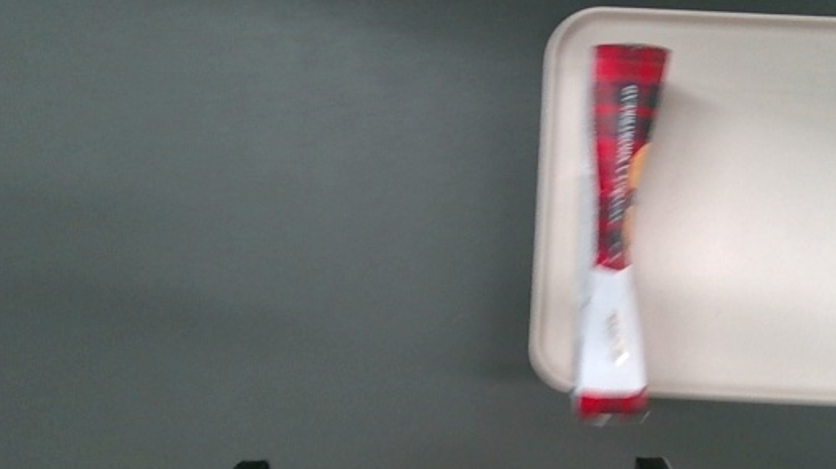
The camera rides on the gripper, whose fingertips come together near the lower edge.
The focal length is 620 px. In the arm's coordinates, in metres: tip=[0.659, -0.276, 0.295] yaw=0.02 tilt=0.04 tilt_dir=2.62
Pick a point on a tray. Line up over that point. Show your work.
Tray: at (819, 242)
Going straight down, the gripper lands at: (490, 279)
Gap right in the image ≈ 0.234 m
Gap up in the image ≈ 0.025 m
Image right, in the arm's axes = (cos(yaw), sin(yaw)) = (cos(0.02), sin(0.02)) = (1.000, 0.020)
Image up, in the arm's axes = (-sin(yaw), cos(yaw)) = (-0.020, 1.000)
Move = gap right × image right + gap up × image up = 0.234 × (1.000, 0.020) + 0.025 × (-0.020, 1.000) = (0.234, 0.030) m
Target = tip + move = (0.659, -0.276) + (0.234, 0.030) = (0.893, -0.246) m
Distance to move = √(0.234² + 0.030²) = 0.236 m
Lined up to begin with (within 0.02 m)? 0.236 ≥ 0.02, so no
